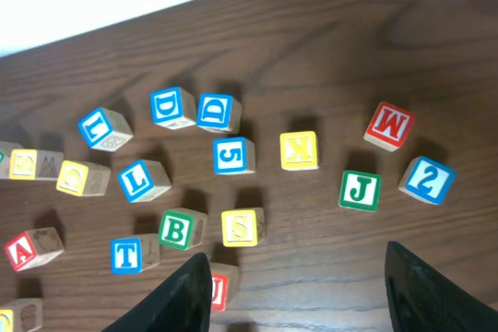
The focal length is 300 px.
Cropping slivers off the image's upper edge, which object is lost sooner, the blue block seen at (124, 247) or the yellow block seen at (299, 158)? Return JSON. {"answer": "the yellow block"}
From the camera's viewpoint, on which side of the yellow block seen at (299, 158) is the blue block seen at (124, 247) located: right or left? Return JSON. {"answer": "left"}
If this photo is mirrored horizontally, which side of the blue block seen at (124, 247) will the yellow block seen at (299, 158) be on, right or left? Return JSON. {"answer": "left"}
